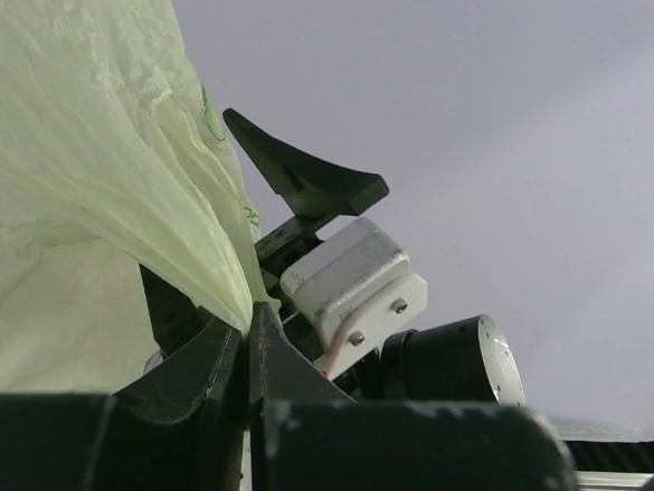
Question: From where the camera stands, is the point at column 214, row 456 or the point at column 293, row 238 closer?
Answer: point at column 214, row 456

Question: What's the distance between the point at column 568, row 223 and the point at column 163, row 315 (millimeters)?
Answer: 713

Question: Is the camera closer to the point at column 163, row 315 than to the point at column 568, row 223? (yes/no)
Answer: yes

Question: Which is the closer of the two, the point at column 626, row 286 or the point at column 595, row 83?
Answer: point at column 595, row 83

Question: Is the separation between the point at column 613, row 336 and the camera under 2000 mm? (yes/no)
Answer: yes

